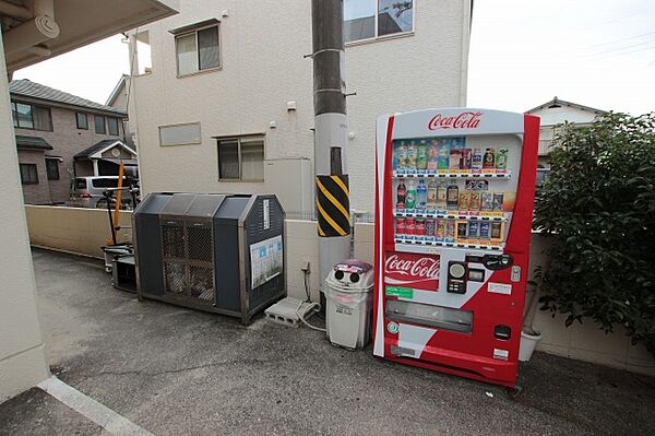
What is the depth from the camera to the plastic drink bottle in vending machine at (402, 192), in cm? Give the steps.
Edges: (401, 179), (401, 209)
Real size across the view ≈ 24.2 cm
Apparent size = 209 - 179 = 30 px
Focal length ≈ 310 px
Distance = focal length × real size / apparent size = 310 × 24.2 / 30 = 250.1 cm
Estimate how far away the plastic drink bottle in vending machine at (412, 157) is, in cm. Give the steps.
Edges: (413, 140), (411, 171)
Real size across the view ≈ 24.4 cm
Apparent size = √((413 - 411)² + (171 - 140)²) = 31 px
Distance = focal length × real size / apparent size = 310 × 24.4 / 31 = 244.0 cm
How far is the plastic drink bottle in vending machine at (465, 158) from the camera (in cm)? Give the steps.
Edges: (466, 148), (465, 171)
Real size across the view ≈ 17.1 cm
Apparent size = √((466 - 465)² + (171 - 148)²) = 23 px
Distance = focal length × real size / apparent size = 310 × 17.1 / 23 = 230.5 cm
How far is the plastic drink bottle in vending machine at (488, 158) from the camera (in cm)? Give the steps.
Edges: (488, 148), (488, 169)
Real size across the view ≈ 15.1 cm
Apparent size = 169 - 148 = 21 px
Distance = focal length × real size / apparent size = 310 × 15.1 / 21 = 222.9 cm
